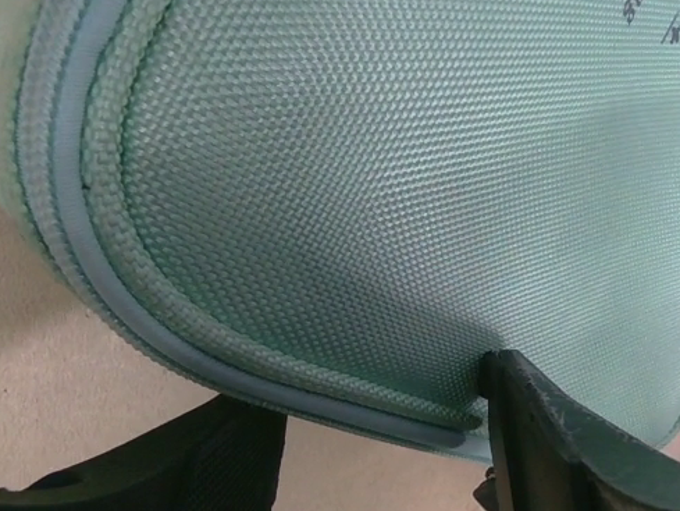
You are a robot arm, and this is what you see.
Of pixel 472,251 and pixel 231,307, the camera is farther from pixel 472,251.
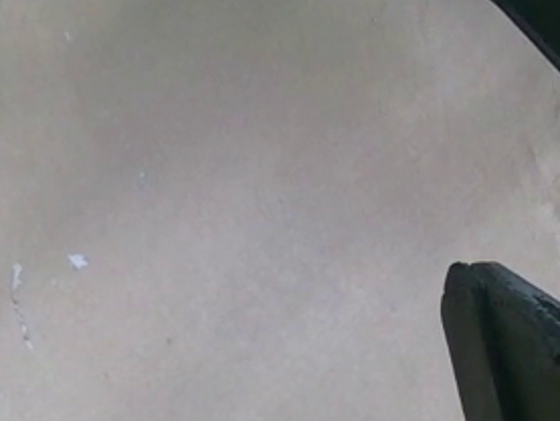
Of pixel 13,268 and pixel 364,292, the camera is farther from pixel 364,292.
